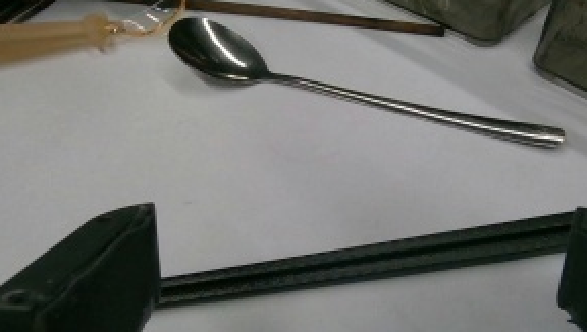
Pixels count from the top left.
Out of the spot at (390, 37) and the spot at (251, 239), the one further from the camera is the spot at (390, 37).
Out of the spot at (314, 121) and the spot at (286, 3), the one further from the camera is the spot at (286, 3).
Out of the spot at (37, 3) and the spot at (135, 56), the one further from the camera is the spot at (37, 3).
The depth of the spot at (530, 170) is 16.2 centimetres.
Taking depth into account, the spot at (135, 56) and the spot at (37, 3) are 10.0 centimetres apart.
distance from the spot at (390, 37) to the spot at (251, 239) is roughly 13.2 centimetres
